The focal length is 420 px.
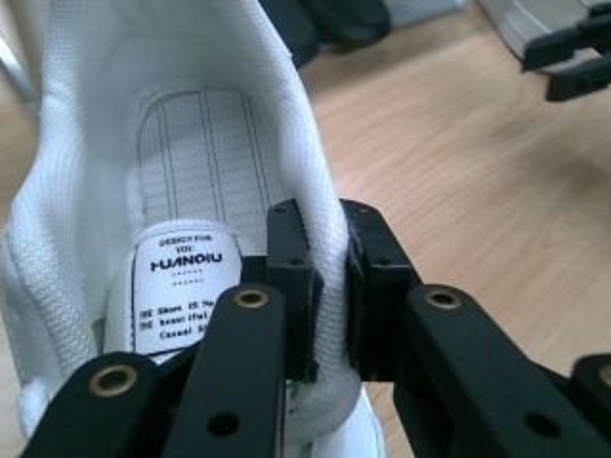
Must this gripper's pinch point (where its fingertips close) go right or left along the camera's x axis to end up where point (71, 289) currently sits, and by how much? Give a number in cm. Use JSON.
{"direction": "left", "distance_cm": 5.8}

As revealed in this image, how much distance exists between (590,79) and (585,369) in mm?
309

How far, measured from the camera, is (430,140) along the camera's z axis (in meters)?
0.361

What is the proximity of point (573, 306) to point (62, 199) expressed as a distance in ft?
1.172

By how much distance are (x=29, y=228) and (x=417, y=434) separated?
9.1cm

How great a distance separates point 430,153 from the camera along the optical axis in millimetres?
353

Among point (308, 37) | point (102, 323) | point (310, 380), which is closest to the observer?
point (310, 380)

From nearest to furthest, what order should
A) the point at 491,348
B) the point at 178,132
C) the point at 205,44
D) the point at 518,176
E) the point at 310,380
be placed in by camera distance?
the point at 491,348 → the point at 310,380 → the point at 205,44 → the point at 178,132 → the point at 518,176

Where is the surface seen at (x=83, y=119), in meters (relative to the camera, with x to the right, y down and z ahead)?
(-0.071, -0.035, 0.127)

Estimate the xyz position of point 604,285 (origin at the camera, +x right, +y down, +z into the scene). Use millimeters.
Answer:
(244, 46, 353)

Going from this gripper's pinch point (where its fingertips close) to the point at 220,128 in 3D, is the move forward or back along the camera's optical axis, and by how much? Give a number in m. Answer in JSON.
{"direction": "forward", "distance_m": 0.057}

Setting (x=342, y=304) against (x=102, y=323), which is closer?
(x=342, y=304)

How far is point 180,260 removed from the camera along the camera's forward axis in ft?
0.387

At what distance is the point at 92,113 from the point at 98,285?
0.062 m

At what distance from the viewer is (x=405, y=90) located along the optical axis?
38.2cm

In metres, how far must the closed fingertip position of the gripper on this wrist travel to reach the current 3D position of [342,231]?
0.021

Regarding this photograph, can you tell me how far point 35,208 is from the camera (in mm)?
92

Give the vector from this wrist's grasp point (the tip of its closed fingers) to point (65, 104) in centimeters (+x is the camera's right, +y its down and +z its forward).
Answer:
(-7.3, -3.9, 0.4)

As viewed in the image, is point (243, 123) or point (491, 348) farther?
point (243, 123)

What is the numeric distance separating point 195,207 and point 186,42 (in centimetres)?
6.1

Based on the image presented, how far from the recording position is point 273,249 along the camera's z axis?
8.5cm

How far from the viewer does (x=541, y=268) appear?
1.102 feet

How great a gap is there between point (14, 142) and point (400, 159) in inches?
10.50

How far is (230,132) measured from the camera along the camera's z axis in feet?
0.551

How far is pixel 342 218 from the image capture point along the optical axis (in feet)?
0.309

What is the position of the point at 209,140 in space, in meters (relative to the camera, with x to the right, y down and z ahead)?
(-0.040, -0.037, 0.170)

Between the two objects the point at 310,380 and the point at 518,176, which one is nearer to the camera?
the point at 310,380
